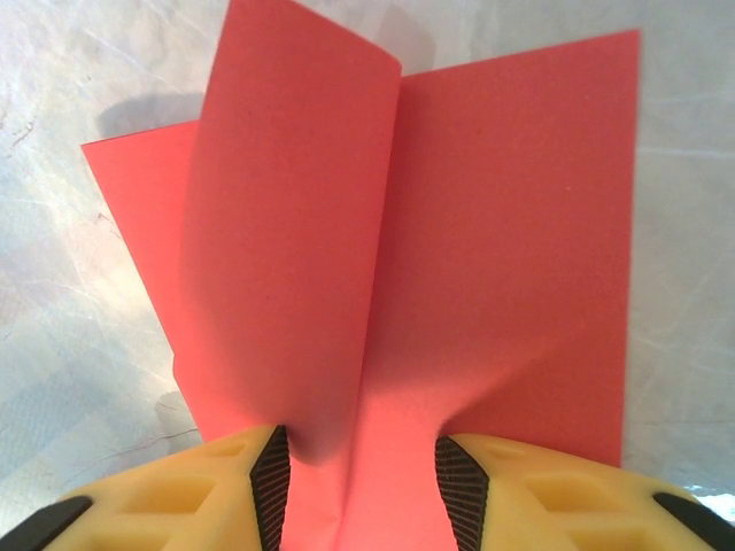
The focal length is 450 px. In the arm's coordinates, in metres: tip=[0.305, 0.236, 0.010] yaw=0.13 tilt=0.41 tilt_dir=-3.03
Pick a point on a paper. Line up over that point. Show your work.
Paper: at (478, 321)
Where the gripper would land: (372, 441)
Error right in the image ≈ 0.020 m
Error up in the image ≈ 0.034 m
Image right, in the arm's axes = (cos(yaw), sin(yaw)) = (cos(0.13), sin(0.13)) = (0.992, 0.130)
Image up, in the arm's axes = (-sin(yaw), cos(yaw)) = (-0.130, 0.992)
Move = error right × image right + error up × image up = 0.020 × (0.992, 0.130) + 0.034 × (-0.130, 0.992) = (0.015, 0.036) m
New position = tip + move = (0.305, 0.236) + (0.015, 0.036) = (0.320, 0.272) m
Distance to move = √(0.015² + 0.036²) = 0.039 m
Lined up before the move (within 0.02 m)? 0.039 ≥ 0.02, so no
